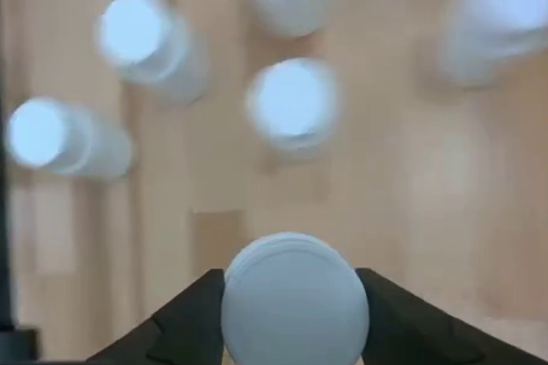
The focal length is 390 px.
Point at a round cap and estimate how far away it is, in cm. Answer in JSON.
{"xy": [294, 304], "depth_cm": 9.1}
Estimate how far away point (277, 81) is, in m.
0.17
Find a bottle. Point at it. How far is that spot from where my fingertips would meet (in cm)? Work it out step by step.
Where the fingertips would meet: pixel (289, 282), depth: about 10.9 cm
Bottle: pixel (64, 142), depth: about 19.9 cm
Forward = object depth - fingertip depth = 19.9 - 10.9 = 9.0 cm
Right of the fingertips: about -10.6 cm
Down from the fingertips: about -5.6 cm
Total distance = sqrt(forward^2 + right^2 + down^2) = sqrt(9.0^2 + (-10.6)^2 + (-5.6)^2) = 15.0 cm
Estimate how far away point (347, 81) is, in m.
0.24
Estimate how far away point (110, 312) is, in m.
0.27
